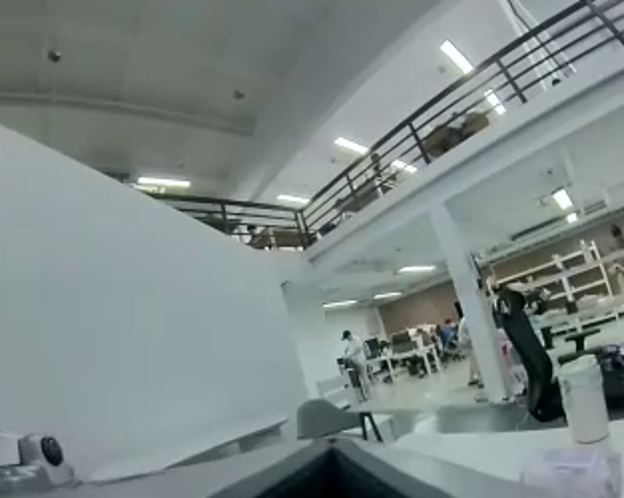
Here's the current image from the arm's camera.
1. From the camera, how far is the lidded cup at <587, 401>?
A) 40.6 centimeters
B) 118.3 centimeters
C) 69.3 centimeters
A
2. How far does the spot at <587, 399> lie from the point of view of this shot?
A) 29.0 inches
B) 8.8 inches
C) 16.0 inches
C
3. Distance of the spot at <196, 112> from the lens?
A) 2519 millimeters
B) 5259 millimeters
B
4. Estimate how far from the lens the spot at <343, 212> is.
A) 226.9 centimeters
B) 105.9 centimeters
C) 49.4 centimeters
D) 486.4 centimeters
D
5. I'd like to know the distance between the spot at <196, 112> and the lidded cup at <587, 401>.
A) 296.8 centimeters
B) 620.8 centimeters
B
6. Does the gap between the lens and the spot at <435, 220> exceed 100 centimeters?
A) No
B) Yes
B
